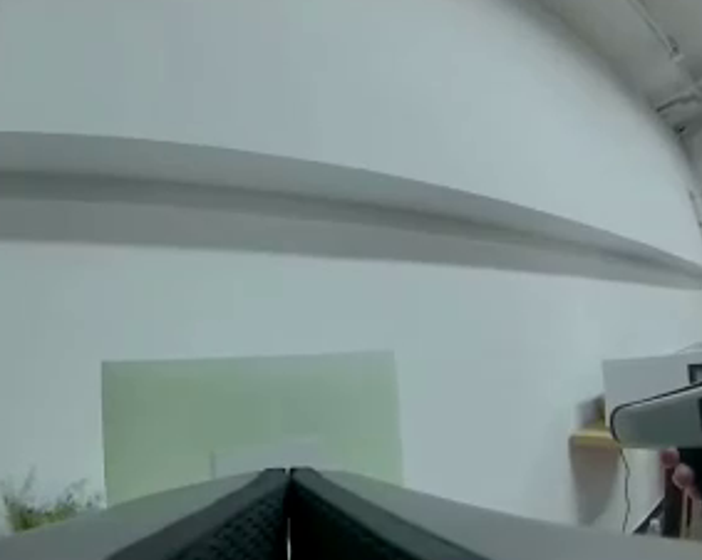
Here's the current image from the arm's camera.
From the camera's viewpoint, the closer of pixel [60, 410] and the box at [264, 457] is the box at [264, 457].
From the camera's viewpoint, the closer of pixel [370, 365] and pixel [470, 97] is pixel [370, 365].
From the camera's viewpoint, the closer of pixel [472, 117] and pixel [589, 192] is pixel [472, 117].
